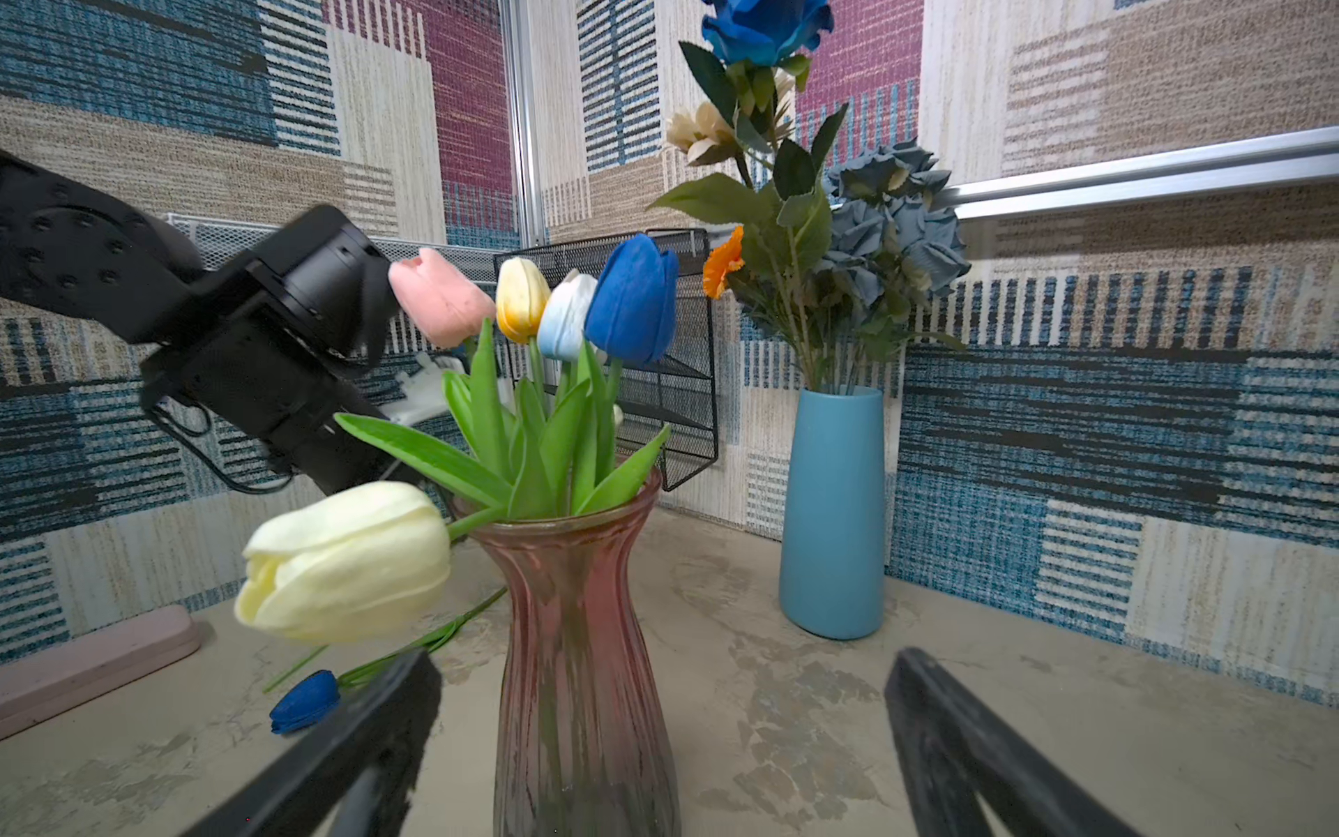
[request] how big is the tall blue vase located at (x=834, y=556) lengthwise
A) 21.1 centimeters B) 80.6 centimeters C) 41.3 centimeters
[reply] A) 21.1 centimeters
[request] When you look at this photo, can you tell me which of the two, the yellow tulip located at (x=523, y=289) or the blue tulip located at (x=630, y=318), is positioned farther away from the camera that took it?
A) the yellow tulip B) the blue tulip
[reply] A) the yellow tulip
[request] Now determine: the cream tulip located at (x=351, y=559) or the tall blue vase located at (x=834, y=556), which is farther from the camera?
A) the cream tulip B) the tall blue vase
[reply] B) the tall blue vase
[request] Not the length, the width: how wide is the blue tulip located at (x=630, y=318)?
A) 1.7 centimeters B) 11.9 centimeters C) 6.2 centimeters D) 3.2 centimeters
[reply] D) 3.2 centimeters
